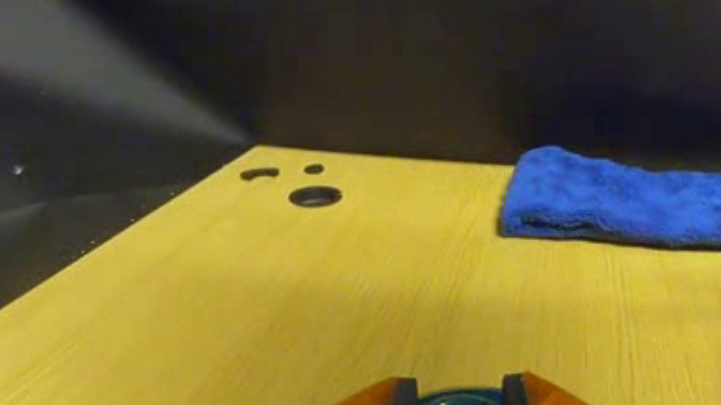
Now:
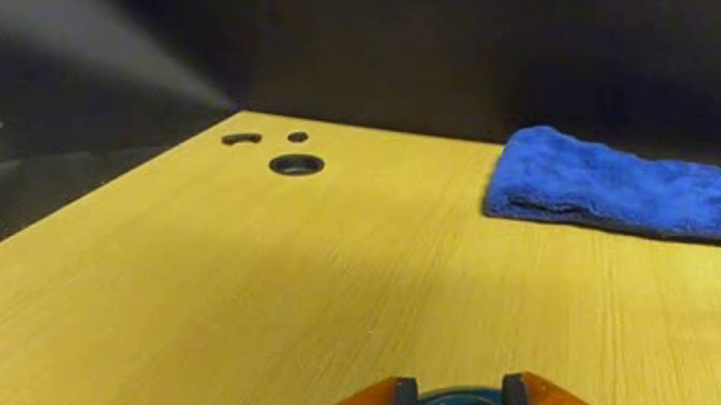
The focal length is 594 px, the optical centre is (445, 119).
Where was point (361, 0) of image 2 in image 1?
[367, 35]
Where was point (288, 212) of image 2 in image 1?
[312, 243]
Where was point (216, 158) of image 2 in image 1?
[237, 194]
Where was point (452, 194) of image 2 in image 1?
[467, 216]
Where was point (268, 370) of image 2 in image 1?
[308, 395]
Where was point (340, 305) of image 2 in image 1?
[370, 330]
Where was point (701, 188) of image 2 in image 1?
[706, 197]
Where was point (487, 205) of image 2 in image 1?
[502, 225]
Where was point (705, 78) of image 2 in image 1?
[704, 92]
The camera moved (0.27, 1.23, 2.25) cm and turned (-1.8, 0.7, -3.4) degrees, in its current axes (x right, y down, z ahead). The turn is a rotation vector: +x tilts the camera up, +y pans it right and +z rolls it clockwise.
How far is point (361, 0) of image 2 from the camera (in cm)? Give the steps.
Match in image 1: (367, 35)
Lens distortion: too large to triangulate
Estimated depth ≈ 59.0 cm
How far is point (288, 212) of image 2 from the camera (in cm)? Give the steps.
Match in image 1: (312, 243)
Lens distortion: too large to triangulate
Estimated depth ≈ 49.3 cm
